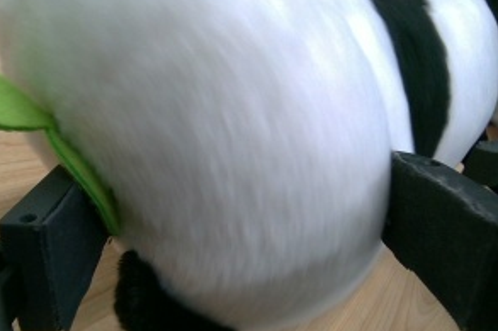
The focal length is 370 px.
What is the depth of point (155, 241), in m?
0.082
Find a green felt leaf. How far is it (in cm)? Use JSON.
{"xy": [84, 172], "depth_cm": 8.0}
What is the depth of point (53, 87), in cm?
7.7
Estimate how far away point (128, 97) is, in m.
0.070
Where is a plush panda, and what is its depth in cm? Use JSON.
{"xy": [235, 82], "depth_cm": 6.7}
